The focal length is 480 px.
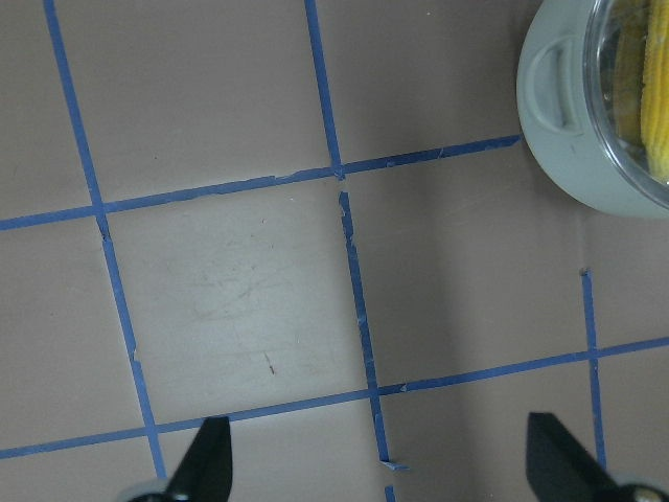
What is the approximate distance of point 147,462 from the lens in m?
0.524

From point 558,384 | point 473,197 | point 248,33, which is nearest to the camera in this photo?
point 248,33

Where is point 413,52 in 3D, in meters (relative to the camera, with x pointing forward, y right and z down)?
(0.465, 0.071, -0.190)

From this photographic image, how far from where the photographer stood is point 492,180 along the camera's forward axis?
48.8 cm

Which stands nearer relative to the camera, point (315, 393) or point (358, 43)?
point (358, 43)

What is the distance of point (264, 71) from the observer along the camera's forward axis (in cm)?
46.2

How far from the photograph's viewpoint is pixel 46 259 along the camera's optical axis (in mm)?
483

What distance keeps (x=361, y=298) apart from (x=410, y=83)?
220 mm

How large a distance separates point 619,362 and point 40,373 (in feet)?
2.027

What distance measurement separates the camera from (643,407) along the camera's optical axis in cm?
53.6

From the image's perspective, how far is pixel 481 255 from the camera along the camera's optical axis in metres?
0.501

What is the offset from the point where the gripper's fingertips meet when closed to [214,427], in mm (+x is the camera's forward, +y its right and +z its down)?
(-21, -48, -7)

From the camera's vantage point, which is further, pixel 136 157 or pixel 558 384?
pixel 558 384

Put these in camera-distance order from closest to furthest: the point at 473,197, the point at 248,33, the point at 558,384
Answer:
the point at 248,33, the point at 473,197, the point at 558,384

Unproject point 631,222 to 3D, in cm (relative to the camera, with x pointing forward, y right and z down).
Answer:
(50.1, 30.4, -2.9)

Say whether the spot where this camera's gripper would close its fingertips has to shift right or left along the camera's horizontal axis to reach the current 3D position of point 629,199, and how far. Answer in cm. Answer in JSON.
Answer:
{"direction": "right", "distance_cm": 21.8}

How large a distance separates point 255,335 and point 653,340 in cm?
43.0

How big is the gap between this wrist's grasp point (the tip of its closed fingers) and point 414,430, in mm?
401

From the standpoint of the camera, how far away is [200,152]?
472 mm

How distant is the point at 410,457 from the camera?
0.535m

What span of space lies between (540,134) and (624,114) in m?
0.067

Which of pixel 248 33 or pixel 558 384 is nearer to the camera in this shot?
pixel 248 33

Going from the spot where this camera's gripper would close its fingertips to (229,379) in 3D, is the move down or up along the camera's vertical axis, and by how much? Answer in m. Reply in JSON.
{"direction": "down", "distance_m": 0.078}

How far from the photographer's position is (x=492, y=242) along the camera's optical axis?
1.636 ft

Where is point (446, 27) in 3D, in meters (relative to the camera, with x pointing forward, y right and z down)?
(0.462, 0.103, -0.213)

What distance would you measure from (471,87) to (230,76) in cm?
23.4

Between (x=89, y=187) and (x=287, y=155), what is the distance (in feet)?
0.647
